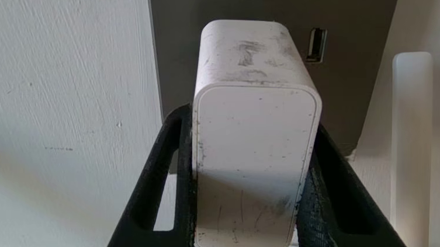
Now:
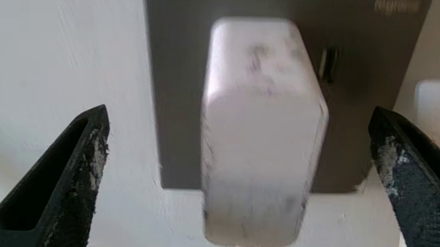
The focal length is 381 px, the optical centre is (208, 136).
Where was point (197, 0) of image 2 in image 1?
out of view
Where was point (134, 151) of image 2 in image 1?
[139, 141]
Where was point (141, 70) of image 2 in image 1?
[143, 62]
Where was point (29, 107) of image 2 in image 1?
[36, 106]
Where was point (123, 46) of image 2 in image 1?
[126, 41]
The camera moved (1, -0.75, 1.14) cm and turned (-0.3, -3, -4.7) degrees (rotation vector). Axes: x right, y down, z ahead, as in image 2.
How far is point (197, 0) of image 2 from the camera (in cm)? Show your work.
Same point in image 1: out of view, so can't triangulate
Depth: about 12.2 cm
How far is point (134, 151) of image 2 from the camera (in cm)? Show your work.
Same point in image 1: (139, 141)
Lens distortion: small
Without the rotation = (139, 141) rotated by (0.3, 3, 4.7) degrees = (159, 134)
Disparity in x = 159 - 134 = 25 px
Pixels from centre = 159 - 208 = -49 px
Depth = (focal length * move right - pixels from centre * move ahead) / disparity = (381 * 1 - (-49) * 1.14) / 25 = (381 - (-55.86)) / 25 = 436.86 / 25 = 17.5 cm
